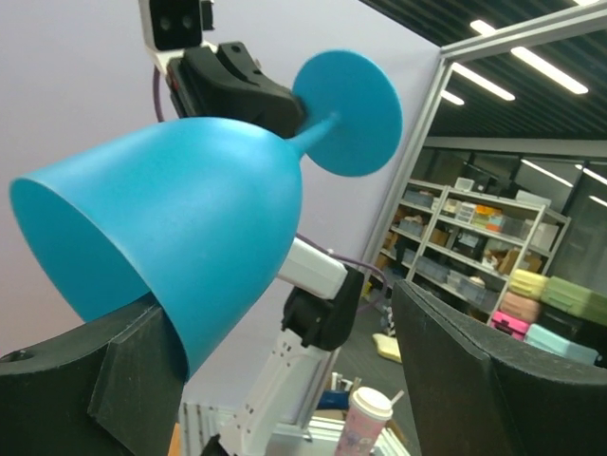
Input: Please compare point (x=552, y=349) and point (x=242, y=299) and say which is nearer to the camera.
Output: Point (x=242, y=299).
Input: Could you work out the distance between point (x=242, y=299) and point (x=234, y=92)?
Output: ~179mm.
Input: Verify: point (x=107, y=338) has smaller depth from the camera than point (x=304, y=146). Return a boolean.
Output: True
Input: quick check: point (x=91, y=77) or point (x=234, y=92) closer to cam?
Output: Point (x=234, y=92).
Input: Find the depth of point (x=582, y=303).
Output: ~3424mm.
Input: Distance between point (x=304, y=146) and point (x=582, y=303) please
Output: ~4014mm.
